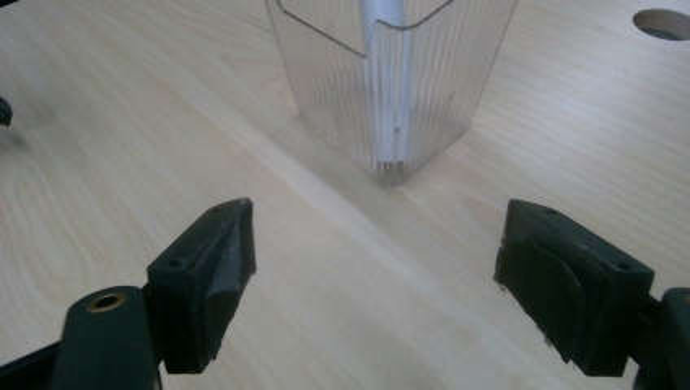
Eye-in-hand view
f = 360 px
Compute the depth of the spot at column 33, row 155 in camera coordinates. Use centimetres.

The range from the camera to the spot at column 33, row 155 is 25.7 cm.

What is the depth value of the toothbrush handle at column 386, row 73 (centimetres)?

The estimated depth of the toothbrush handle at column 386, row 73 from the camera is 14.9 cm.

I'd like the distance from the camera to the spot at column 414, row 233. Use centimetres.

The z-distance from the camera to the spot at column 414, row 233 is 20.1 cm.

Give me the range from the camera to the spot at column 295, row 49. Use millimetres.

The range from the camera to the spot at column 295, row 49 is 199 mm.

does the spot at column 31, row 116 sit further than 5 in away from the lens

yes

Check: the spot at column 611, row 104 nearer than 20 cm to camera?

no

